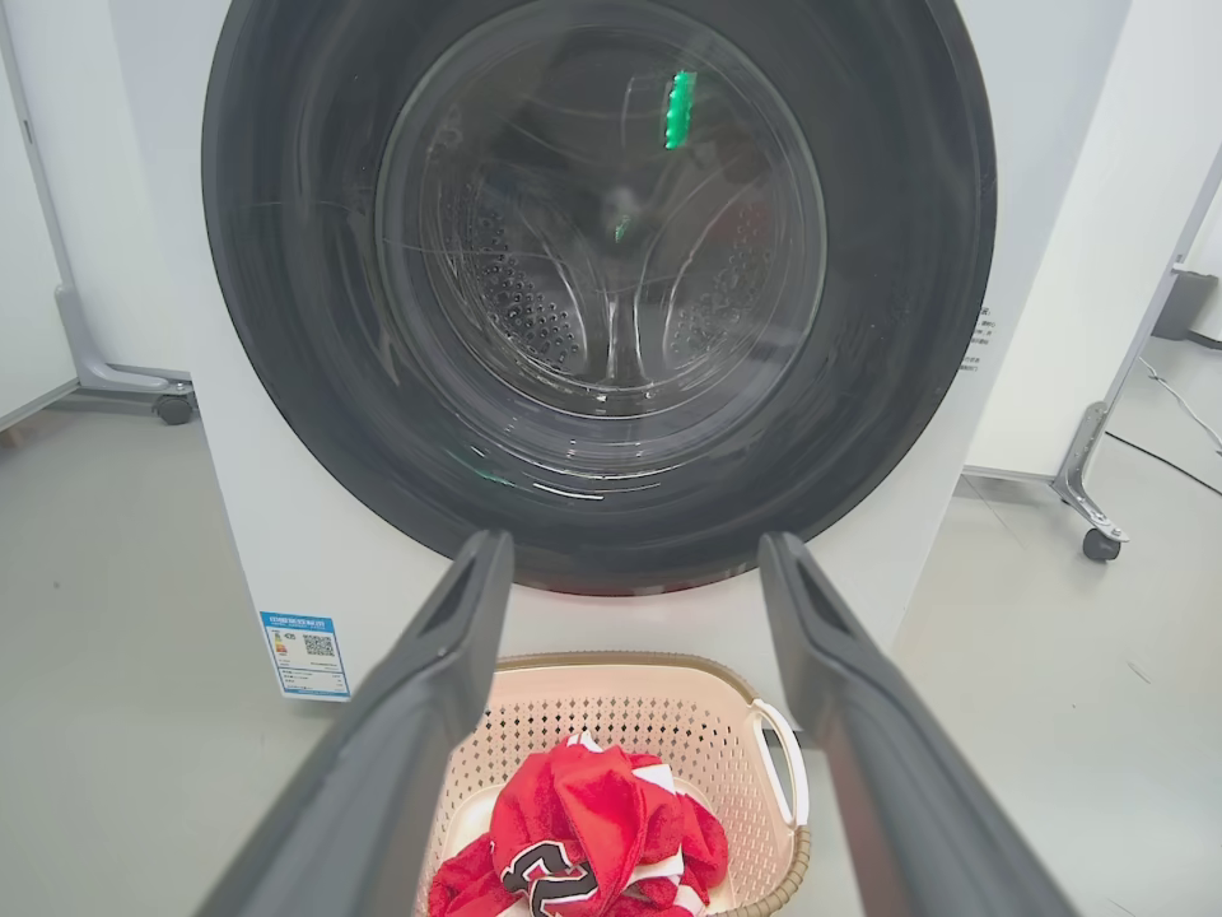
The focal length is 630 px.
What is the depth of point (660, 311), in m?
0.46
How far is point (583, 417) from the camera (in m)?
0.46
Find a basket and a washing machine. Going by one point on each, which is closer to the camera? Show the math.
Basket: pixel (661, 704), depth ≈ 52.0 cm
Washing machine: pixel (603, 246), depth ≈ 44.2 cm
Compare the depths: 44.2 < 52.0
Closer to the camera: washing machine
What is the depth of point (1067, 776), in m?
0.62
